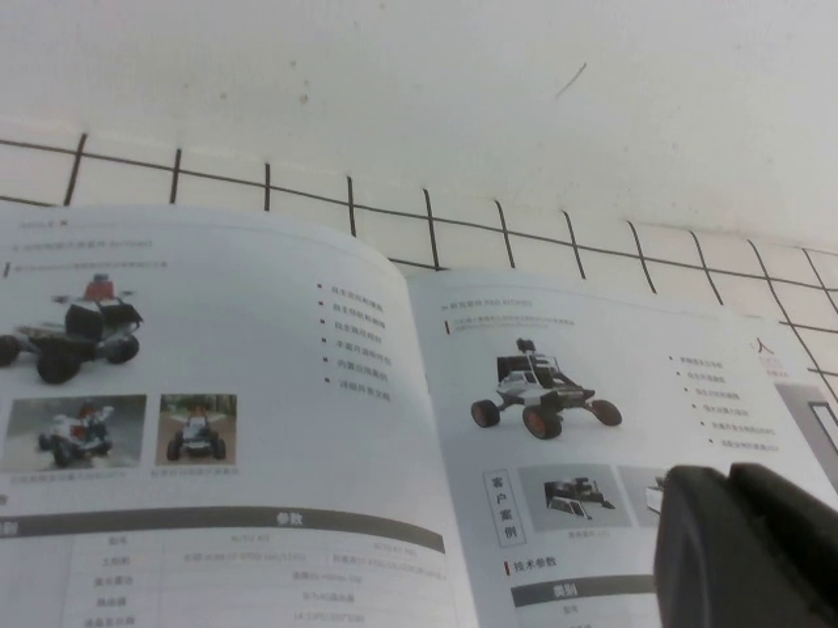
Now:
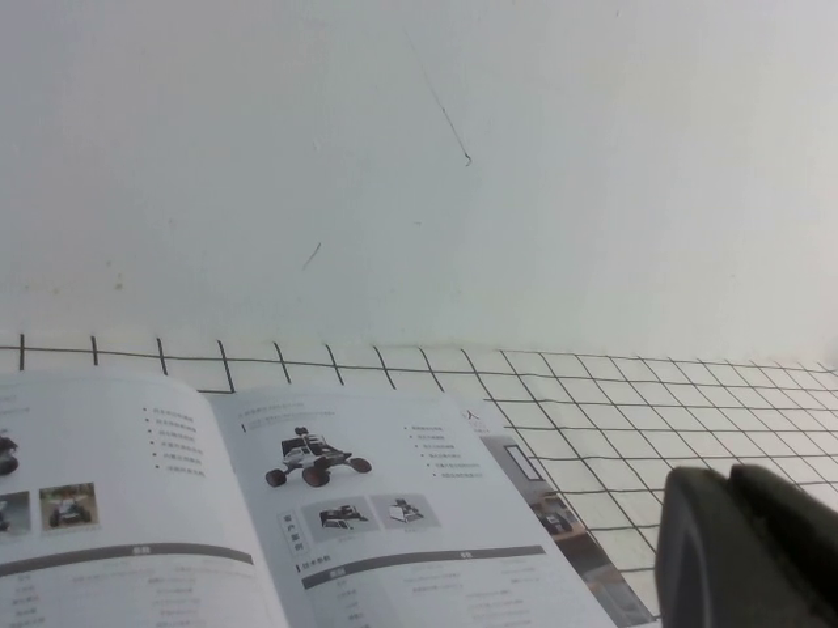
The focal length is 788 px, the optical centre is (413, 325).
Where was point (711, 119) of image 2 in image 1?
out of view
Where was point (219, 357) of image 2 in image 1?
[423, 215]
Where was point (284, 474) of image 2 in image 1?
[498, 409]
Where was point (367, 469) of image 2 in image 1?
[615, 420]
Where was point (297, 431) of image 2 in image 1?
[521, 345]
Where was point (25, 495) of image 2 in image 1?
[141, 401]
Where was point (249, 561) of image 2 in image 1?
[439, 548]
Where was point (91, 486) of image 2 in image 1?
[232, 400]
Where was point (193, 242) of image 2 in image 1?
[411, 46]
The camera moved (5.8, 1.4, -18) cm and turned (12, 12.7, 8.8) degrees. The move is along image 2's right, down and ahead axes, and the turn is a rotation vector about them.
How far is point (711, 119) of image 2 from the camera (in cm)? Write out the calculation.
Match in image 1: out of view, so can't triangulate
Depth ≈ 74.9 cm
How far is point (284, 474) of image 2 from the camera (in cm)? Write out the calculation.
Match in image 1: (498, 409)
Lens distortion: small
Without the rotation = (498, 409) rotated by (-12, -12.7, -8.8) degrees = (348, 581)
Disparity in y = 581 − 474 = 107 px
Pixels from centre = 581 − 325 = 256 px
Depth = (focal length × move down − pixels from centre × move ahead) ÷ disparity = (788 × 1.4 − 256 × (-18)) ÷ 107 = (1103.2 − (-4608)) ÷ 107 = 5711.2 ÷ 107 = 53.4 cm
